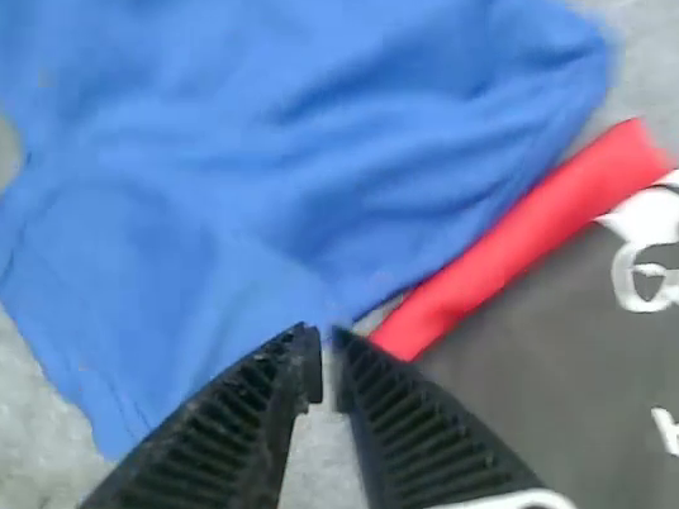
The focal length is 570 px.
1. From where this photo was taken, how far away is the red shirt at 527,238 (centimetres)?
approx. 21.6 cm
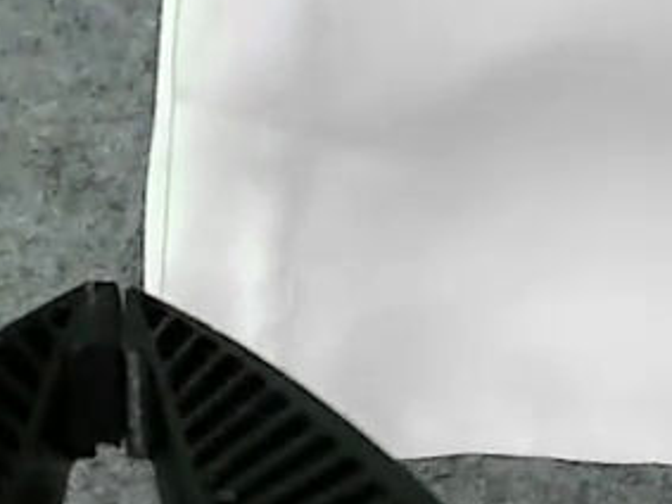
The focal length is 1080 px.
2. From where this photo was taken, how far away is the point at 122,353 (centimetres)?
approx. 12.0 cm
